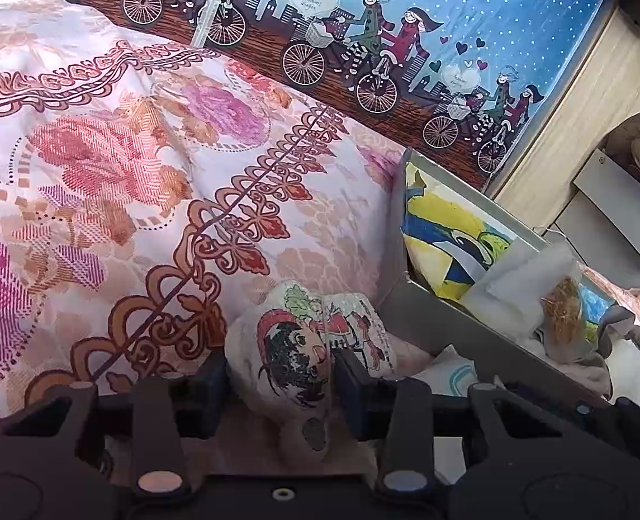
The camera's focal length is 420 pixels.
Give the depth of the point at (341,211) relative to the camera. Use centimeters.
Approx. 31.4 cm.

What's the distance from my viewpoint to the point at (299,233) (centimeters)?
Approx. 26.7 cm.

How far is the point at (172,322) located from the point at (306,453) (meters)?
Approx. 0.075 m.

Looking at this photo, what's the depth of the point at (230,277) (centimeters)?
Approx. 19.4 cm.

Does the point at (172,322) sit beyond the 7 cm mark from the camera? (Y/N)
Y.

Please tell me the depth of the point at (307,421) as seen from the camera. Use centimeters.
Approx. 14.0 cm.

